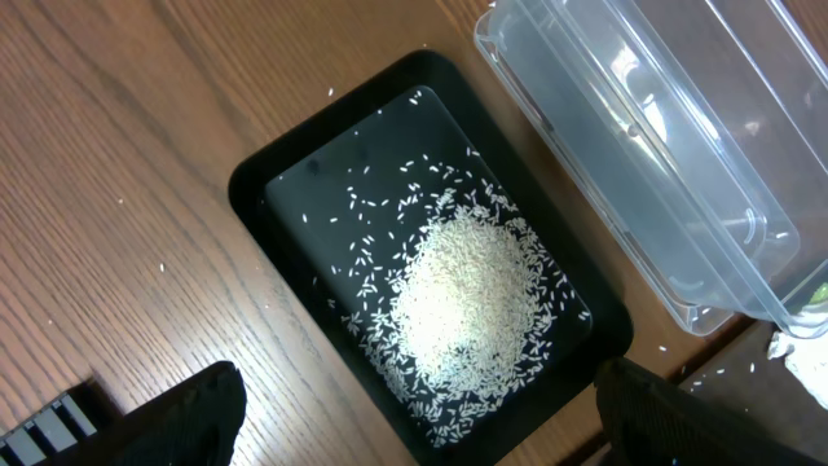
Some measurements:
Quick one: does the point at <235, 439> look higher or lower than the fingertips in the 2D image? The point at <235, 439> is lower in the 2D image.
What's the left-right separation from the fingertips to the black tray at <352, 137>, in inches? Should be 2.0 inches to the left.
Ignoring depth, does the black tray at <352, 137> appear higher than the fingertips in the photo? Yes.
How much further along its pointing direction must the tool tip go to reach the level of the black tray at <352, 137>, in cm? 25.9 centimeters along the approach axis.
